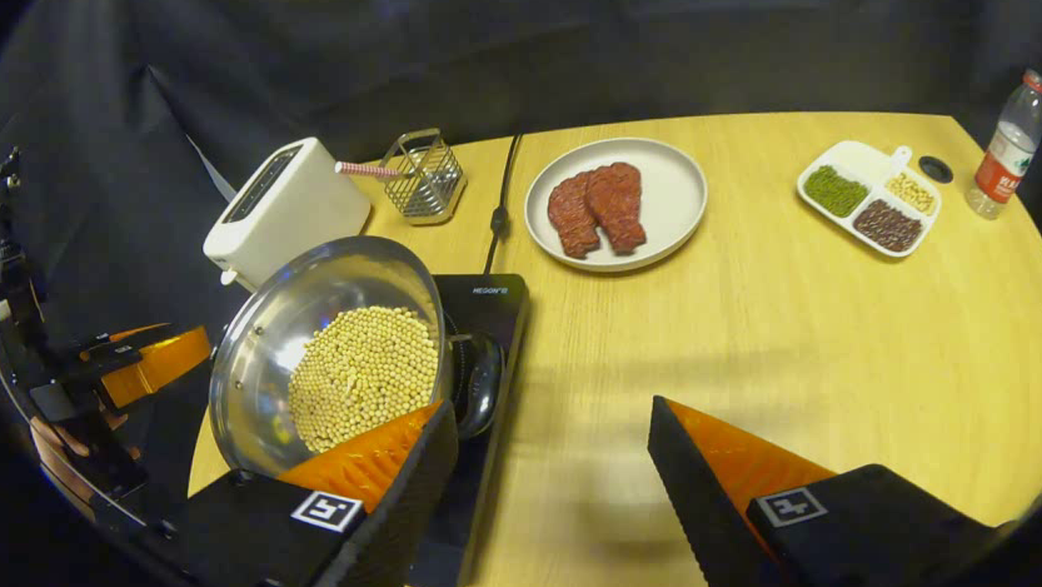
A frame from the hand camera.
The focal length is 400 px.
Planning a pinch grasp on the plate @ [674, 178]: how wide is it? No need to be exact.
212 millimetres
